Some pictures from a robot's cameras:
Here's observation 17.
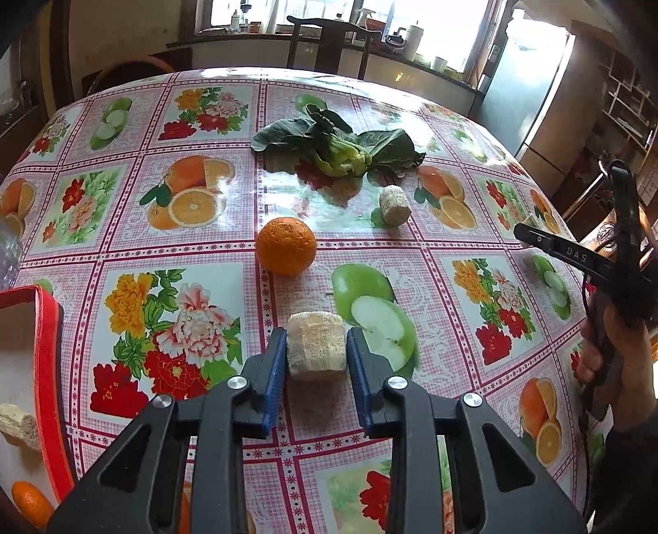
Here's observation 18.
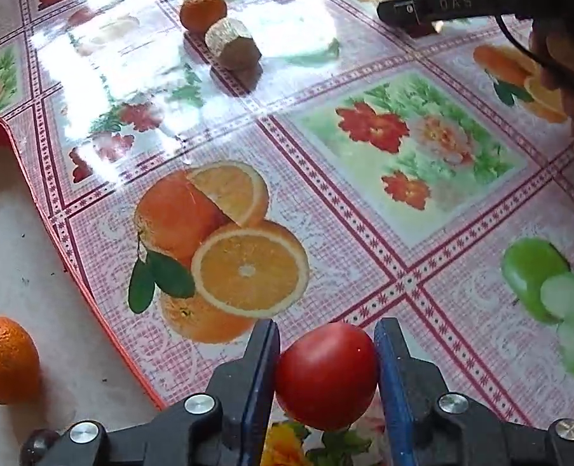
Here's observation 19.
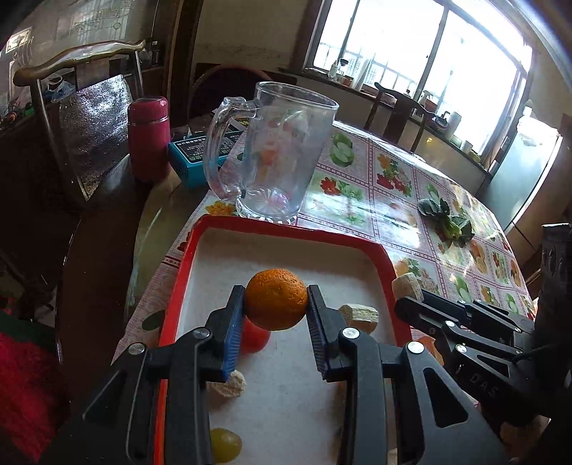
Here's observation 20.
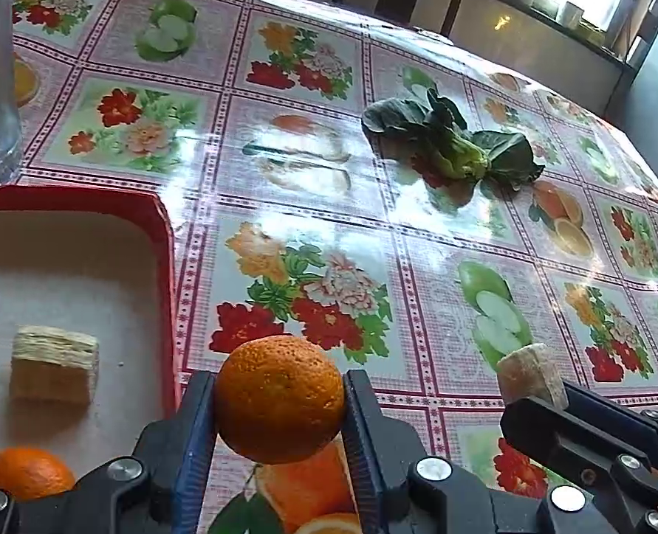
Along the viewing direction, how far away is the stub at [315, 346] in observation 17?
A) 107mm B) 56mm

A

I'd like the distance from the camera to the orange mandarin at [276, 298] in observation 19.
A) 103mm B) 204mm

A

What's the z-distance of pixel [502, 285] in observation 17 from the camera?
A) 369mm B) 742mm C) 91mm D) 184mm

D

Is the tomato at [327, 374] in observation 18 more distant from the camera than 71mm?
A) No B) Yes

B

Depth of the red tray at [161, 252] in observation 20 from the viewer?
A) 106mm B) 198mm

B

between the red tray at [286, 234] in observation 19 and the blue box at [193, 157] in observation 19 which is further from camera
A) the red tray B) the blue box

B

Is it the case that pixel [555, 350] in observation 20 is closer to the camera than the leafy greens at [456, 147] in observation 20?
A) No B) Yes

B

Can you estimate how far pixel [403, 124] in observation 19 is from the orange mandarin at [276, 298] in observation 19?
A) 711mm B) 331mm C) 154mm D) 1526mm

D

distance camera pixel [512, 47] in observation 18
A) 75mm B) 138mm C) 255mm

C

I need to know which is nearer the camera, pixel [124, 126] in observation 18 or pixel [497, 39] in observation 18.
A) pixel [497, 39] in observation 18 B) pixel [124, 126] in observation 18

B

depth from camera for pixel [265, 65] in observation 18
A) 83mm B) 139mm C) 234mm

C

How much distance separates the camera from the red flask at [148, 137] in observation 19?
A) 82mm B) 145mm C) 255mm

C

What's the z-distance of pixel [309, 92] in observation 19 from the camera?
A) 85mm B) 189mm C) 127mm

B

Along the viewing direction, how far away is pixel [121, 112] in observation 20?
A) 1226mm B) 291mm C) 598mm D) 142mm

B

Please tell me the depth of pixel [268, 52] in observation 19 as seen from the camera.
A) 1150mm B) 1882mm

A

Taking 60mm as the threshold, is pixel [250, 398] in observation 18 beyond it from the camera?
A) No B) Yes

B

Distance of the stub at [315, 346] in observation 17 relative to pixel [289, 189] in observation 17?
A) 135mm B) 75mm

A

